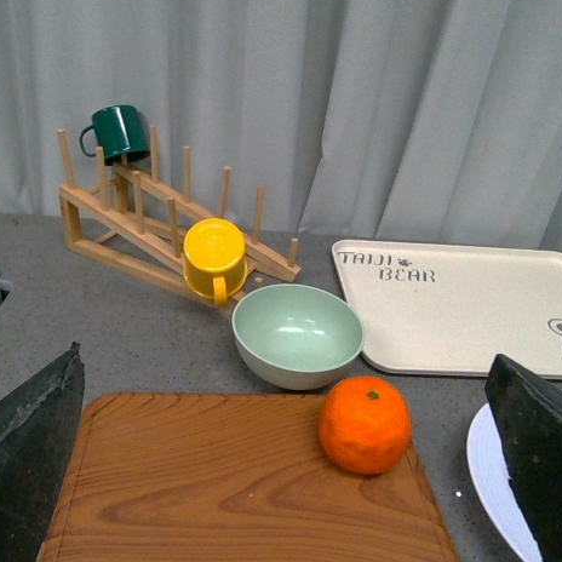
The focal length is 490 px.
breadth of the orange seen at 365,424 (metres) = 0.07
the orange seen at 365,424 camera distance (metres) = 0.37
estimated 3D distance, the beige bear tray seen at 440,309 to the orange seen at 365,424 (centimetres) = 32
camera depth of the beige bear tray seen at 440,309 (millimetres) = 636
